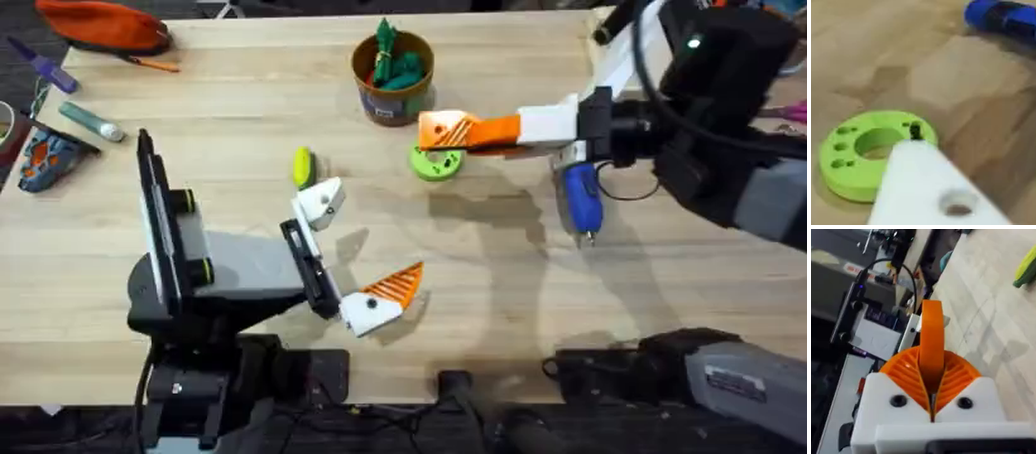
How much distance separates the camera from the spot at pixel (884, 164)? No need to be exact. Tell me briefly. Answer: Looks like 38 centimetres.
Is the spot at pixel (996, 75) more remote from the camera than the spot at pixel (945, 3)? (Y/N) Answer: N
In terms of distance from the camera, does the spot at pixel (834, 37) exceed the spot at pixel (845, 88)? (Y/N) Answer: Y
